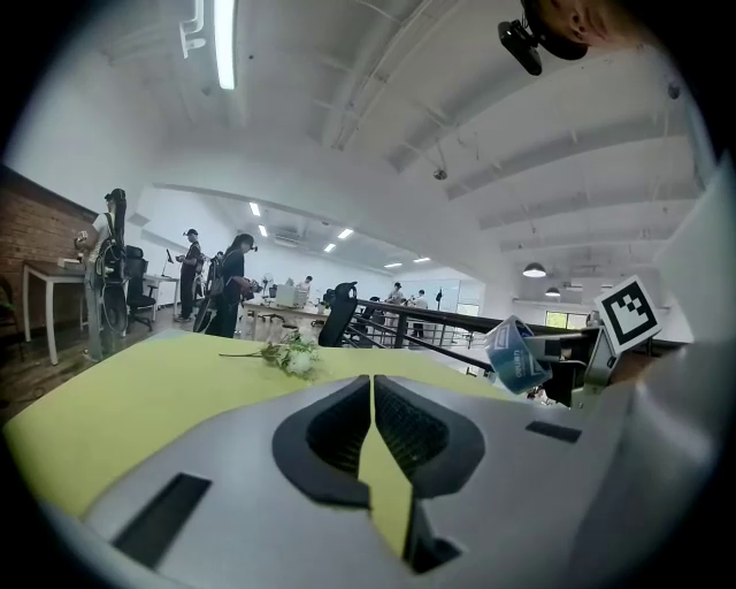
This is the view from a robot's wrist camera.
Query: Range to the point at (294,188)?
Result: It's roughly 85.7 inches from the lens.
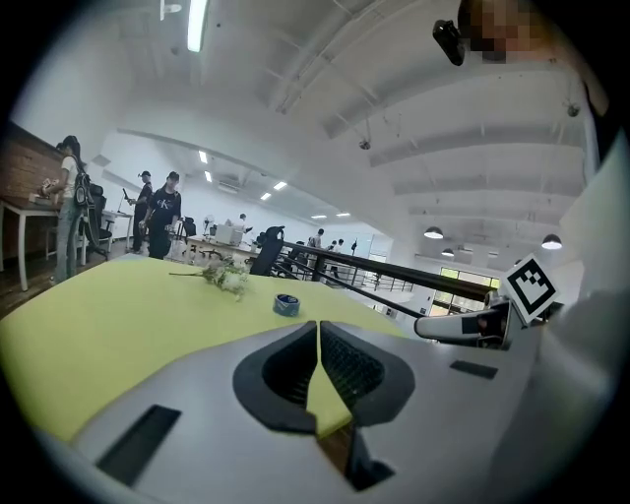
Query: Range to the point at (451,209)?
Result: It's roughly 143.7 inches from the lens.
